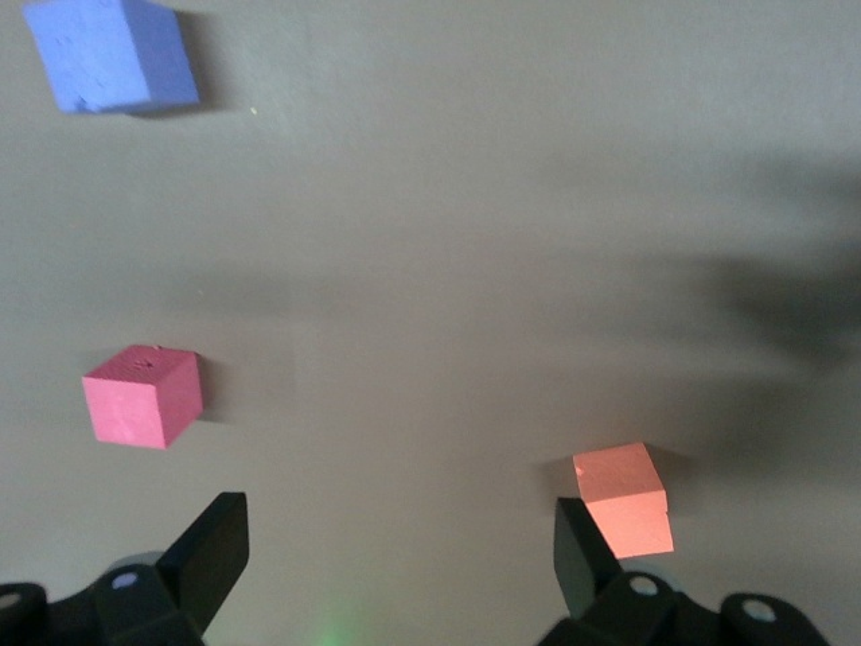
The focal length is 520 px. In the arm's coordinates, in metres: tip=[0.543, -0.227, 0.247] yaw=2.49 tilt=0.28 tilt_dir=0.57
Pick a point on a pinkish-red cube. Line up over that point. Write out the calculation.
Pinkish-red cube: at (141, 397)
Where the gripper would land: (452, 295)
Error right in the image ≈ -0.236 m
Error up in the image ≈ -0.068 m
Image right, in the arm's axes = (cos(yaw), sin(yaw)) = (cos(2.49), sin(2.49)) = (-0.795, 0.606)
Image up, in the arm's axes = (-sin(yaw), cos(yaw)) = (-0.606, -0.795)
Move = error right · image right + error up · image up = -0.236 · (-0.795, 0.606) + (-0.068) · (-0.606, -0.795) = (0.229, -0.089) m
New position = tip + move = (0.543, -0.227) + (0.229, -0.089) = (0.772, -0.316) m
Length of the move = √(0.229² + (-0.089)²) = 0.246 m
Lined up before the move (within 0.02 m)? 0.246 ≥ 0.02, so no
